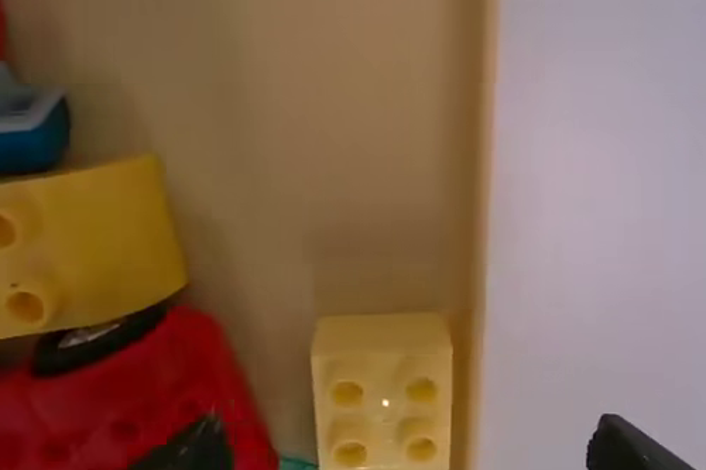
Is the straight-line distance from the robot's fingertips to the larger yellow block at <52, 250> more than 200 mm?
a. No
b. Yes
a

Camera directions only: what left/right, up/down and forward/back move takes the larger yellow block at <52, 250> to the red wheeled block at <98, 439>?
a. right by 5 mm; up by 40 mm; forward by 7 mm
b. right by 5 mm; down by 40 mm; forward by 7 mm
b

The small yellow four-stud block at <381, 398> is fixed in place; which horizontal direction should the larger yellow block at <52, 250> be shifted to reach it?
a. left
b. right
b

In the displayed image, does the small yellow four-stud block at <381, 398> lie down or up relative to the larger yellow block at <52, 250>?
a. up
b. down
b

